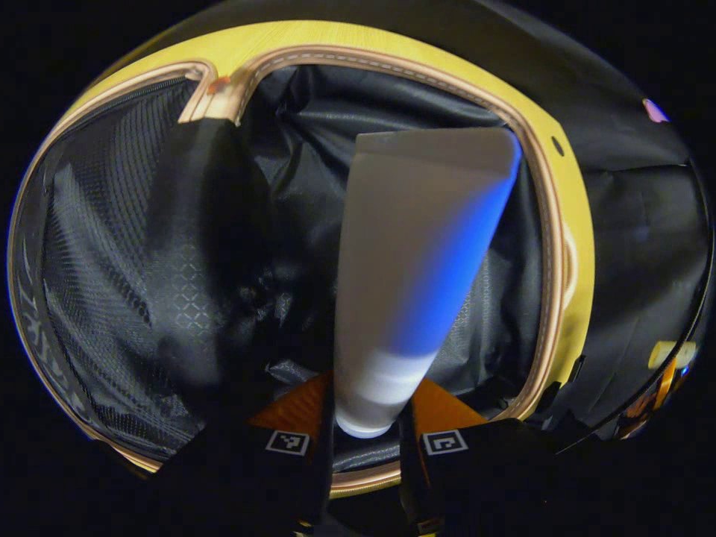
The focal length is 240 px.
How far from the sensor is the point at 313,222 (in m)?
0.134

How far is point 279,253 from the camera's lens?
129mm

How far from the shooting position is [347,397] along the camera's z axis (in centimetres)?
9.3

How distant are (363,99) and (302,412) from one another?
0.664 feet

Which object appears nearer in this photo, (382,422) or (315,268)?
(382,422)

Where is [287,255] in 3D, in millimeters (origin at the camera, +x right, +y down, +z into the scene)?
(-40, -8, 130)

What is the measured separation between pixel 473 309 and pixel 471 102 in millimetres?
195

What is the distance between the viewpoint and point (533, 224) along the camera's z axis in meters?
0.144

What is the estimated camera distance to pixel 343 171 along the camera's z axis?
0.136m

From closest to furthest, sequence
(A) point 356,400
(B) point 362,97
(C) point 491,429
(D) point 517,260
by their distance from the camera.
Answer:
1. (C) point 491,429
2. (A) point 356,400
3. (B) point 362,97
4. (D) point 517,260

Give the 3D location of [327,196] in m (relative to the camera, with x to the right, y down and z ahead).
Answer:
(-0.019, -0.049, 0.135)

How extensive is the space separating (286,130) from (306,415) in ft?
0.574

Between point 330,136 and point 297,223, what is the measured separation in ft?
0.227

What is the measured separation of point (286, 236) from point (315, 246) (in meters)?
0.018

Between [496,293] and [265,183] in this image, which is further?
[496,293]

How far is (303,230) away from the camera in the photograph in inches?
5.21

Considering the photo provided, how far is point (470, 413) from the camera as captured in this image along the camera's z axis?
0.079 metres

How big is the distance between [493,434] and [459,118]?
0.725 ft

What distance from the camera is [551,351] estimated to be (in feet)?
0.390

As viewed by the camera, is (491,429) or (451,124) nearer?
(491,429)

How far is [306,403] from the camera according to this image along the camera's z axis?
0.302ft

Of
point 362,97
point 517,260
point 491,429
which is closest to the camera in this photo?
point 491,429

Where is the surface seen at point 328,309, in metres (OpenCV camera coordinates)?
(-0.017, 0.027, 0.136)
